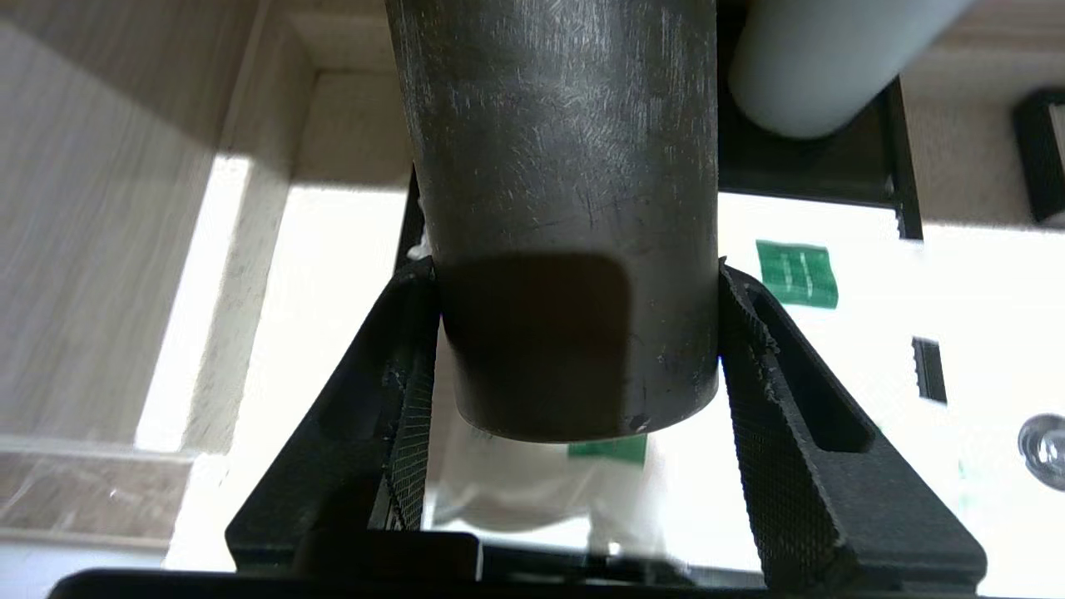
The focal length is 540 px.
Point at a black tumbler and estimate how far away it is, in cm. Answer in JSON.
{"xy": [560, 90], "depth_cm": 9.1}
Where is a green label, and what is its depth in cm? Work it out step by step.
Position in the image: (796, 267)
Edges: (761, 271), (834, 278)
Span in pixels = sqrt((834 - 761)**2 + (278 - 271)**2) = 73 px
Actual span ~ 2.9 cm
Depth = focal length * actual span / span in pixels = 540 * 2.9 / 73 = 21.5 cm
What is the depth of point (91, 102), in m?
0.19
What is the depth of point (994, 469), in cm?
39.3
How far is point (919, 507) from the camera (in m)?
0.08
